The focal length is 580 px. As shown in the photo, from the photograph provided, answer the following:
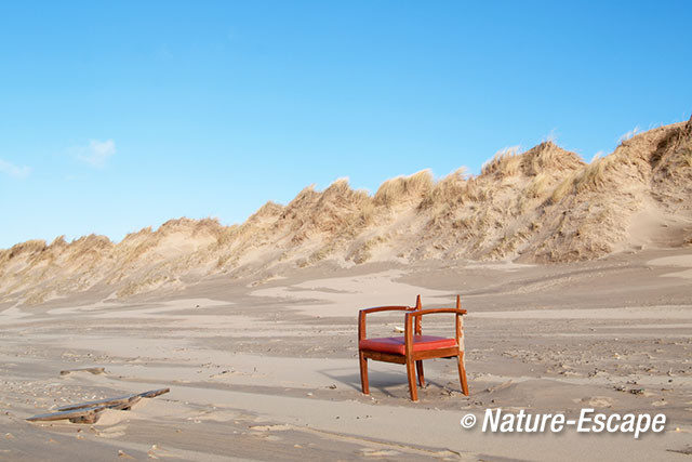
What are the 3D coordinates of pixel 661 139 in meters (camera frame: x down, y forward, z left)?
(-3.18, 20.02, -10.90)

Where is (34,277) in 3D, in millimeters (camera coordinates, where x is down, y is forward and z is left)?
(3671, 45688, 24633)

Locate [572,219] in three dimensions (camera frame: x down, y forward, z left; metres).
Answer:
(-0.37, 18.08, -7.08)

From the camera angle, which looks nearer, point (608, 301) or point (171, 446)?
point (171, 446)

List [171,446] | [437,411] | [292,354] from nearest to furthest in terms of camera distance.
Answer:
[171,446] → [437,411] → [292,354]

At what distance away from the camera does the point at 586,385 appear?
193 inches

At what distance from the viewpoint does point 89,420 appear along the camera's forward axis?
4.11 metres

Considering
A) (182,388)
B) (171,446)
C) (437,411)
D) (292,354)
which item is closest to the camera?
(171,446)

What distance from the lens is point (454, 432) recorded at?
3.91 meters

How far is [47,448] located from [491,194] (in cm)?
2053

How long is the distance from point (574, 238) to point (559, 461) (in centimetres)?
1495

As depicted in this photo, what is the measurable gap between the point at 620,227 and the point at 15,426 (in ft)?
54.0

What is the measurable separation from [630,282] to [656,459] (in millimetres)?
10929

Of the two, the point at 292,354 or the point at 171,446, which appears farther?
the point at 292,354

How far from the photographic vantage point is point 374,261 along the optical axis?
21828 mm

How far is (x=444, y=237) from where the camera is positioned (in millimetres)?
21438

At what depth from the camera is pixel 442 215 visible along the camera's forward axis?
22922mm

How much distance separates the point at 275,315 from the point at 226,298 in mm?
5211

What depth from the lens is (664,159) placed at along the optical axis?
18.9 m

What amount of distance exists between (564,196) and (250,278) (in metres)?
12.5

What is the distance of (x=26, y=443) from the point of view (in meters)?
3.61

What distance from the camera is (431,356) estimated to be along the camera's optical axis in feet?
16.9

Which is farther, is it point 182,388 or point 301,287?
point 301,287
